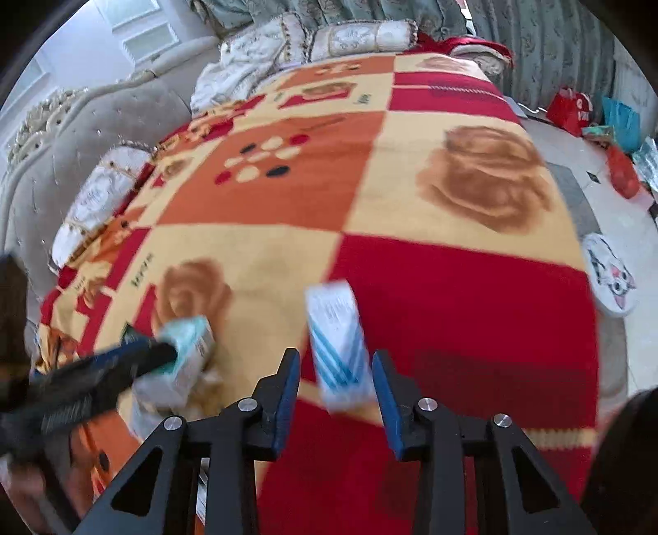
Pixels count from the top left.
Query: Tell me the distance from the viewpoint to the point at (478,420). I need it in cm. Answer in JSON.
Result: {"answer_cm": 7.1}
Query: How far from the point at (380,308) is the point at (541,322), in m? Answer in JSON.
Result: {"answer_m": 0.120}
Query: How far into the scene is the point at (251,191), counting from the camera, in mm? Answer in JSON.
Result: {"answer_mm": 281}
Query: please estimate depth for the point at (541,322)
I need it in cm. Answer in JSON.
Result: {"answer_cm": 13.1}
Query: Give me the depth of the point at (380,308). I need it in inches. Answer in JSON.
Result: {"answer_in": 6.7}
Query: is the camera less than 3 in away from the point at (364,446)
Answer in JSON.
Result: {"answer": false}
